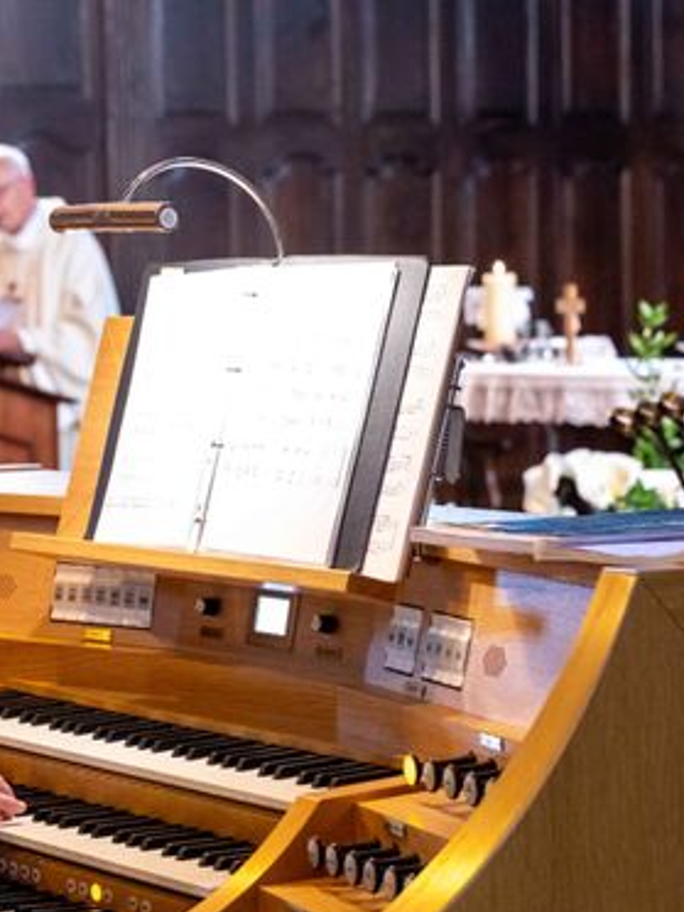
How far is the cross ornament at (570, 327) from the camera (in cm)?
997.7
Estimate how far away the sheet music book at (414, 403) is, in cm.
322.5
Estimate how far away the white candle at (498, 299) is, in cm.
990.6
